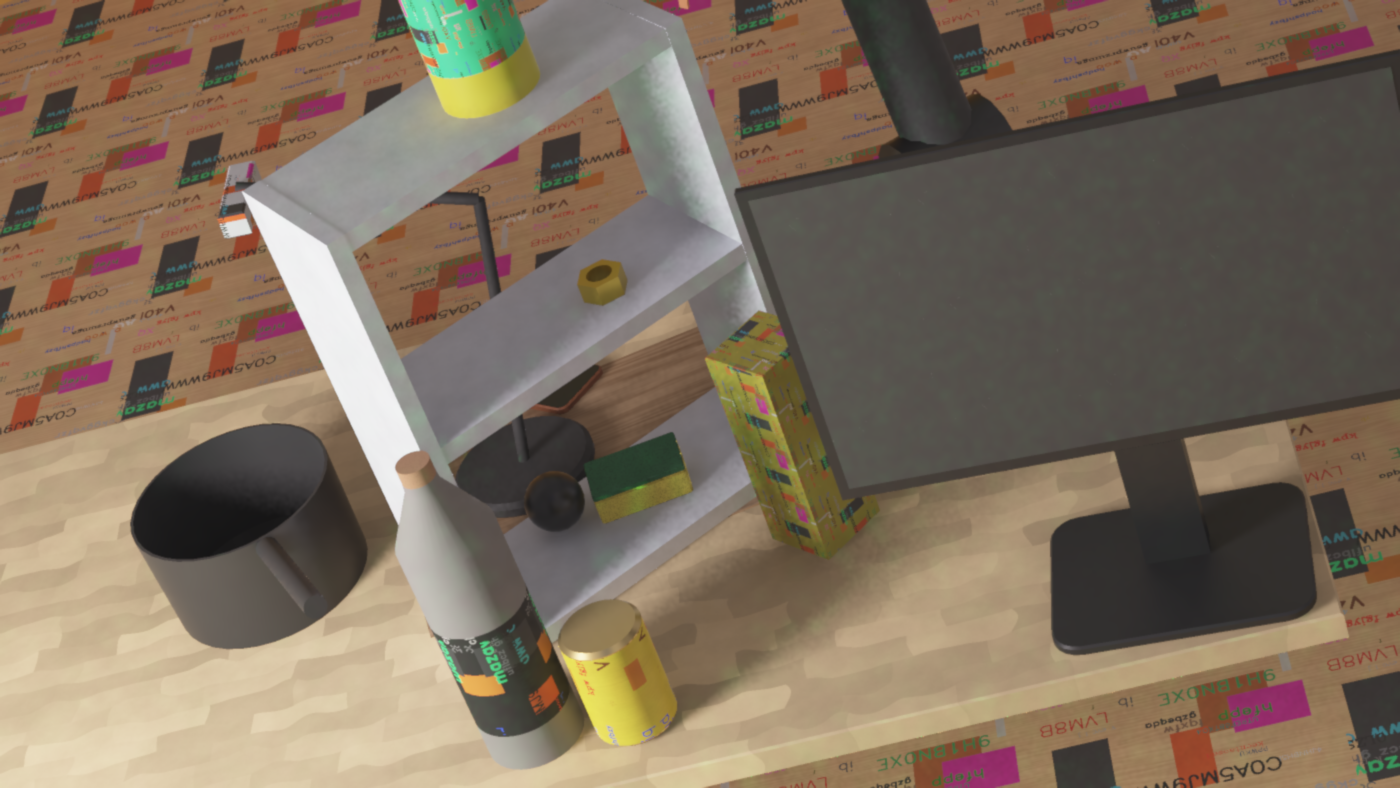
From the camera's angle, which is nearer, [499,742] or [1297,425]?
[499,742]

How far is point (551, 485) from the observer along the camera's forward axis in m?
2.739

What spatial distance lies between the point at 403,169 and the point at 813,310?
369 millimetres

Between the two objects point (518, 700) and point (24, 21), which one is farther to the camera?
point (24, 21)

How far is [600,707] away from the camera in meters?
2.507

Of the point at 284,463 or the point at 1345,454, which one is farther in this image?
the point at 1345,454

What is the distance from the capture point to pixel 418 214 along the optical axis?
15.147ft

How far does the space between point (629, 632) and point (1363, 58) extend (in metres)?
0.765

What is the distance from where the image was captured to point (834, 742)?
247.7 centimetres

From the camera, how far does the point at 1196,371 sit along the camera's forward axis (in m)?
2.365

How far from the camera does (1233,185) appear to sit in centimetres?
225.6

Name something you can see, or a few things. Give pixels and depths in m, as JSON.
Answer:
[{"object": "monitor", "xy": [1108, 323], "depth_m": 2.344}, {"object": "nut", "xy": [602, 282], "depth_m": 2.620}]

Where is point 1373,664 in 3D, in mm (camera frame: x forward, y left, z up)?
(3227, -732, -294)

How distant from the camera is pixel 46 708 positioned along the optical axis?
2828mm

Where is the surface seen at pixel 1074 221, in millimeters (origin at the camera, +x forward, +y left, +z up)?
(2288, -289, 133)

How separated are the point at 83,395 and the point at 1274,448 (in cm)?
238.1

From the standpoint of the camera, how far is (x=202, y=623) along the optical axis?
9.200 feet

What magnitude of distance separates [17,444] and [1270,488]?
2.426 metres
